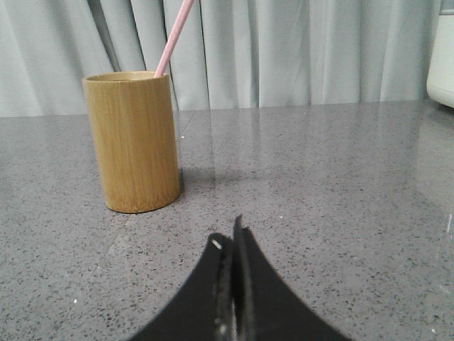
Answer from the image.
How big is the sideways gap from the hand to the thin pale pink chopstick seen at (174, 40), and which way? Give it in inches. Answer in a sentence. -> Seen from the wrist camera, the thin pale pink chopstick seen at (174, 40) is offset from the fingertips by 2.0 inches to the left.
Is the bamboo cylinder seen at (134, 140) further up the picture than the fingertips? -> Yes.
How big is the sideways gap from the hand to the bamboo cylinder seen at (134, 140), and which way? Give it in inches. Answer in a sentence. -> Seen from the wrist camera, the bamboo cylinder seen at (134, 140) is offset from the fingertips by 3.5 inches to the left.
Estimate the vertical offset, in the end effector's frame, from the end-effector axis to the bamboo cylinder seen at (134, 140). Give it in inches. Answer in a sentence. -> The gripper's vertical error to the bamboo cylinder seen at (134, 140), expressed in its own frame, is 1.0 inches down.
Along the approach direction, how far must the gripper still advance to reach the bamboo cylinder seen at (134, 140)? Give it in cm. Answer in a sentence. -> The approach depth from the fingertips to the bamboo cylinder seen at (134, 140) is about 21.3 centimetres.
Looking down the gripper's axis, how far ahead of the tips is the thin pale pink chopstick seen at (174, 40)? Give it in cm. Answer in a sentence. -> The forward offset of the thin pale pink chopstick seen at (174, 40) from the gripper's fingertips along the gripper's pointing direction is 24.0 centimetres.
